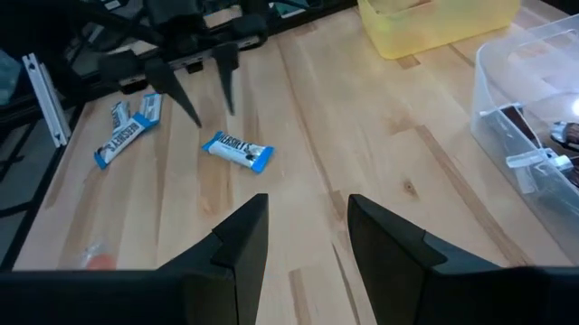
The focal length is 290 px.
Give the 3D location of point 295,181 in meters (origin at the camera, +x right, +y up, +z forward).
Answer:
(0.008, -0.022, 0.311)

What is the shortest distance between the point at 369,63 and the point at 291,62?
0.387ft

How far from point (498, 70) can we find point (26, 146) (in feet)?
9.686

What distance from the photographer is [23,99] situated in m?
0.562

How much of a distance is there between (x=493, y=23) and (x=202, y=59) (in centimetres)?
36.2

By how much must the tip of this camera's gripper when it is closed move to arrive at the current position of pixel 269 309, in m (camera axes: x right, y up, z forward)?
(-0.026, -0.103, 0.129)

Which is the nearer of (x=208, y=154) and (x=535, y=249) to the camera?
(x=535, y=249)

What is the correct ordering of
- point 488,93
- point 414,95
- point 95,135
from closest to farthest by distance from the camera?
point 488,93 < point 414,95 < point 95,135

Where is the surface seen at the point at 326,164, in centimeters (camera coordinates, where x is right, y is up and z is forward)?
(4.0, -0.4, 31.3)

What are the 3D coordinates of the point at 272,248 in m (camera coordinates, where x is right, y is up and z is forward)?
(-0.014, -0.081, 0.270)

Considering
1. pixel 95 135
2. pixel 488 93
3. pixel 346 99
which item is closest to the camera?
pixel 488 93

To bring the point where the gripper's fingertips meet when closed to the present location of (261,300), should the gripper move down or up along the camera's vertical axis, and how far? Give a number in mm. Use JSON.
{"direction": "down", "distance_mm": 98}

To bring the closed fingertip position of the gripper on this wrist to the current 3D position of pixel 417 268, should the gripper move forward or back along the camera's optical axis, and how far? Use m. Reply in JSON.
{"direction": "back", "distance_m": 0.046}

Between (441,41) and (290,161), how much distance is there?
253 mm

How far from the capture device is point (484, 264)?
6.2 centimetres

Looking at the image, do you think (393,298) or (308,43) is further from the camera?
(308,43)

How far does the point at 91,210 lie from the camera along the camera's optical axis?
36.3 centimetres

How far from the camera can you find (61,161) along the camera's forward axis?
0.448 m

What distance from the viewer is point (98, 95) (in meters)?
0.542

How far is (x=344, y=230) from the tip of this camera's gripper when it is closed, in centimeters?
16.5

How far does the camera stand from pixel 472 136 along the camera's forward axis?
0.287 metres

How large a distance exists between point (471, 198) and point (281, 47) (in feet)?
1.188

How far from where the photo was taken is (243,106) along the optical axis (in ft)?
1.357

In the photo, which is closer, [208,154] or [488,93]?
[488,93]

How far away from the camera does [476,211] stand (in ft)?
0.796

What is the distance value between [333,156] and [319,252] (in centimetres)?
10.6

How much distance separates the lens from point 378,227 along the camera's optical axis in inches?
3.19
